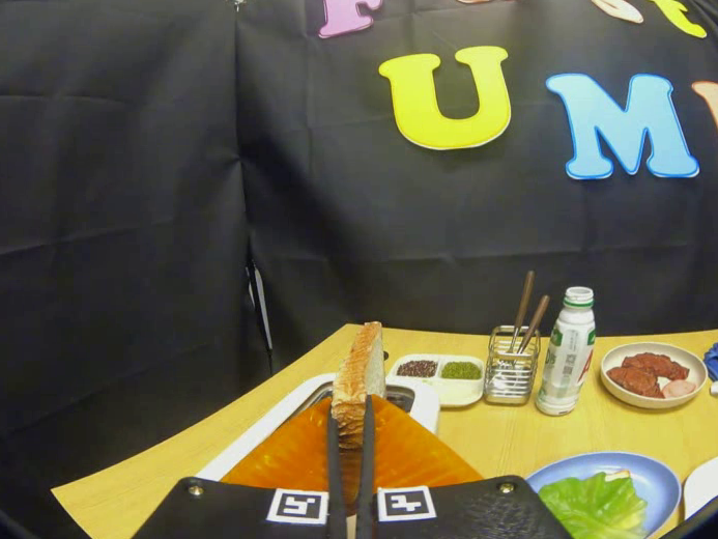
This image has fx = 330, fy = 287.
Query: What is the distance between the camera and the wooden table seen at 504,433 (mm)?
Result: 356 mm
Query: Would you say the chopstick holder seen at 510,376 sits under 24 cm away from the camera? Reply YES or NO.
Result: NO
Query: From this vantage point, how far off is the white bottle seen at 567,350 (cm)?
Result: 34.8 cm
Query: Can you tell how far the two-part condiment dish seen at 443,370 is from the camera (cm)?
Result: 53.2 cm
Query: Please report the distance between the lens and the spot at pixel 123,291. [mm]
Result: 607 mm
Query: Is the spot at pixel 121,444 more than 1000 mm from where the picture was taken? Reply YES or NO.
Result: NO
